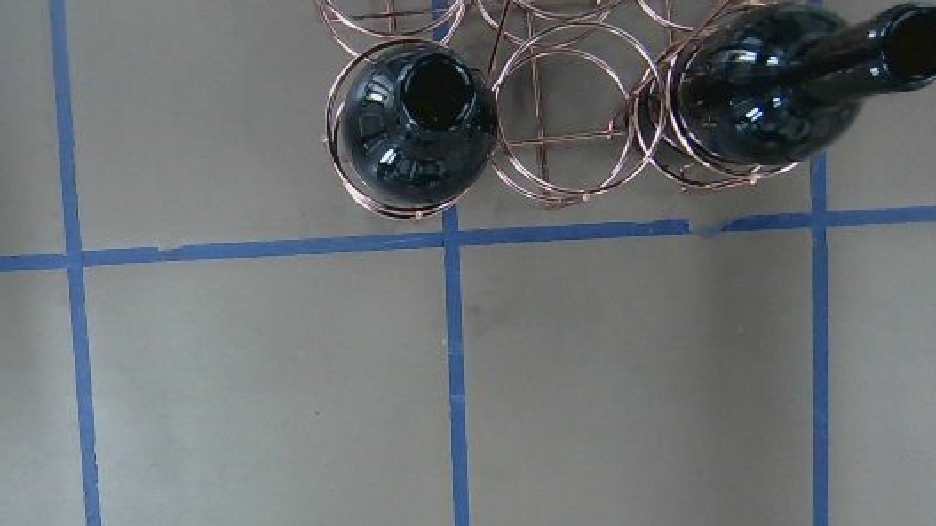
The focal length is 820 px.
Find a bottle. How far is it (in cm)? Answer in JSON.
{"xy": [777, 82], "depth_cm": 34.9}
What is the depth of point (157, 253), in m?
0.531
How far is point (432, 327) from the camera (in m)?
0.534
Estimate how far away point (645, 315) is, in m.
0.533
